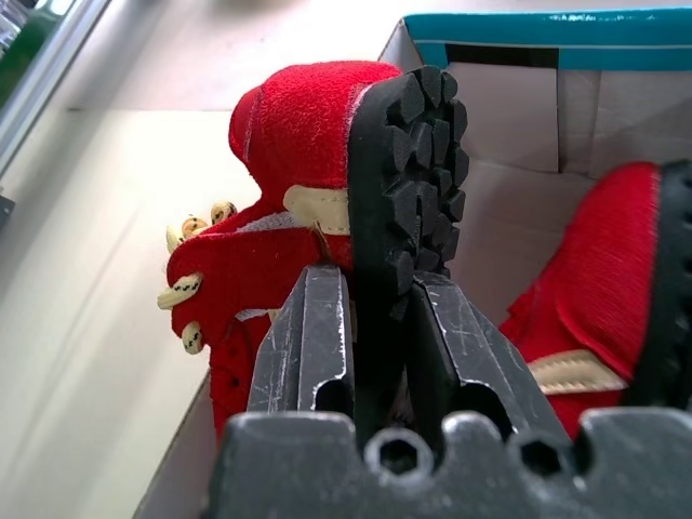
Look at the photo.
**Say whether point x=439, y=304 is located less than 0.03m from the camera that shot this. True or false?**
false

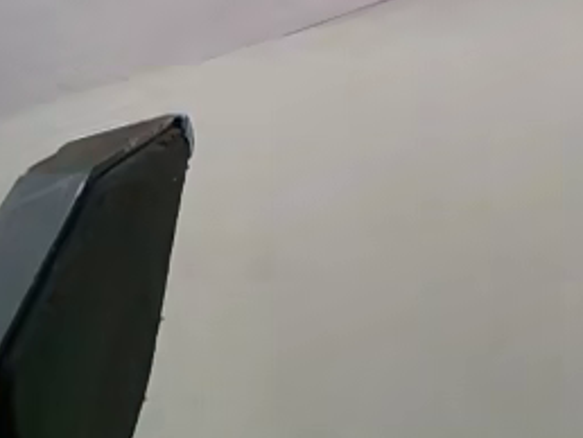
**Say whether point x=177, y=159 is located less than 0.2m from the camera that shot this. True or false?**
true

